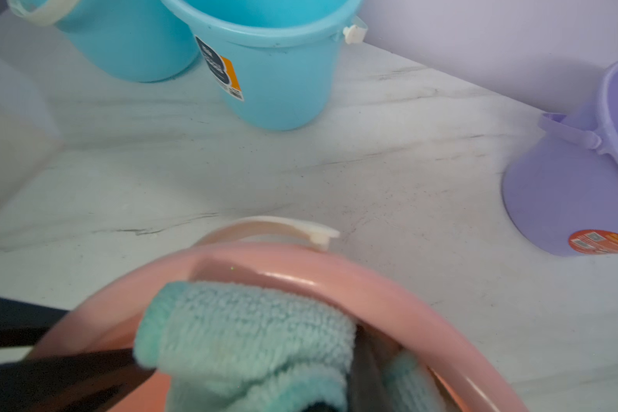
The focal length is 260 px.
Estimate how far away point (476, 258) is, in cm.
37.7
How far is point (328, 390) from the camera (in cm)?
6.4
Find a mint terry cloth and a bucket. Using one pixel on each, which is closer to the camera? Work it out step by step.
Mint terry cloth: at (254, 349), depth: about 6.7 cm
Bucket: at (611, 187), depth: about 25.9 cm
Depths: 6.7 < 25.9
Closer to the camera: mint terry cloth
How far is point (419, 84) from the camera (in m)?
0.483
